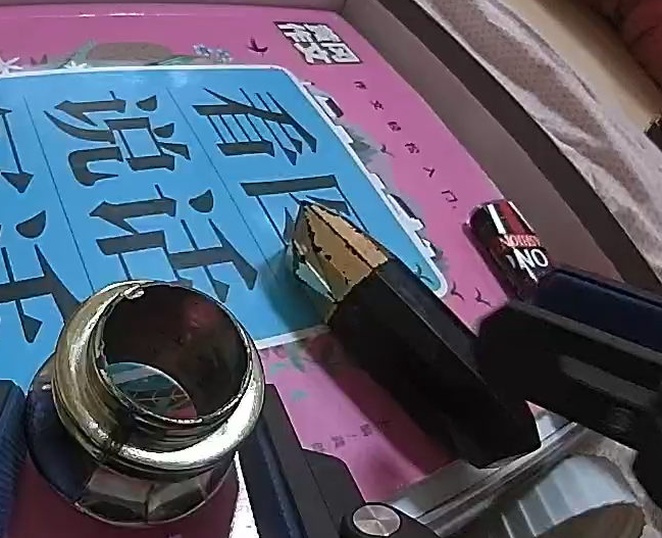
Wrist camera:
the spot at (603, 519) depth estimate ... 0.137 meters.
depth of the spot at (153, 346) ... 0.109 meters.
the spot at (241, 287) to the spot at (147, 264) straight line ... 0.026 meters.
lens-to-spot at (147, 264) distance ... 0.157 meters.
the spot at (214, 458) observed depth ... 0.098 meters.
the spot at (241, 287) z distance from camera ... 0.166 meters.
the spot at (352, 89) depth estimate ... 0.258 meters.
